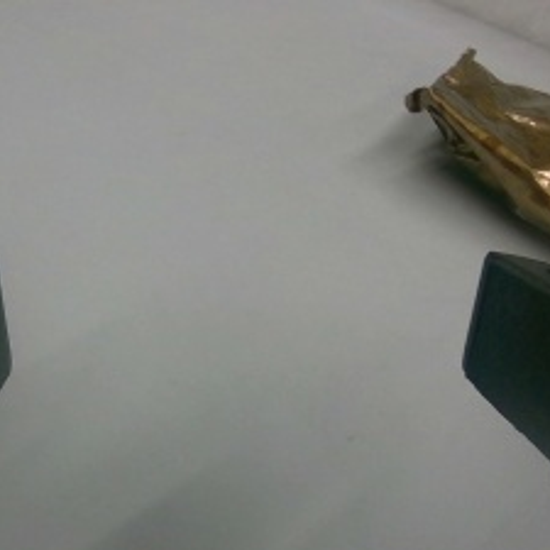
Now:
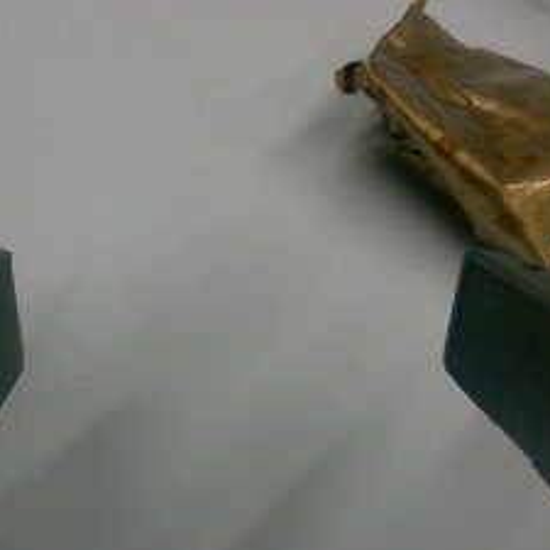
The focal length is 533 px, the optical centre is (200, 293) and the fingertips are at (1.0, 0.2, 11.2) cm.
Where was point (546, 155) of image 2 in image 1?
out of view
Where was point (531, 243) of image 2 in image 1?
out of view
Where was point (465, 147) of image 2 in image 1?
[505, 145]
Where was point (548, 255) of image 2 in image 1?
out of view
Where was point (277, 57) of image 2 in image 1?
[355, 94]
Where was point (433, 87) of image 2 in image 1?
[481, 107]
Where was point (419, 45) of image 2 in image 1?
[470, 81]
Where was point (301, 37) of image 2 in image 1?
[374, 80]
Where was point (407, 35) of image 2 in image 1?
[460, 75]
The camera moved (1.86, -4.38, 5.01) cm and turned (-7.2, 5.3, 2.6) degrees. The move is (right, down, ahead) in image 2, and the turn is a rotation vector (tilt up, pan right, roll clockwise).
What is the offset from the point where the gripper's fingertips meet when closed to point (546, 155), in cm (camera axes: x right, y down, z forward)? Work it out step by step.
Match in image 1: out of view, so can't triangulate
Estimated depth ≈ 14.7 cm
Right of the camera = (x - centre x) * depth / focal length = (546 - 200) * 14.7 / 533 = 9.5 cm
Down from the camera = (y - centre y) * depth / focal length = (155 - 293) * 14.7 / 533 = -3.8 cm
From the fingertips = (right, down, depth) - fingertips = (9.5, -3.8, 14.7) - (1.0, 0.2, 11.2) = (8.5, -4.0, 3.5) cm
Would the fingertips close on that exact spot? no
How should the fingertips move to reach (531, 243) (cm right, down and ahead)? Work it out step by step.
Match in image 1: out of view, so can't triangulate
Estimated depth ≈ 14.0 cm
Right of the camera = (x - centre x) * depth / focal length = (531 - 200) * 14.0 / 533 = 8.7 cm
Down from the camera = (y - centre y) * depth / focal length = (243 - 293) * 14.0 / 533 = -1.3 cm
From the fingertips = (right, down, depth) - fingertips = (8.7, -1.3, 14.0) - (1.0, 0.2, 11.2) = (7.7, -1.5, 2.8) cm
Would the fingertips close on that exact spot? no
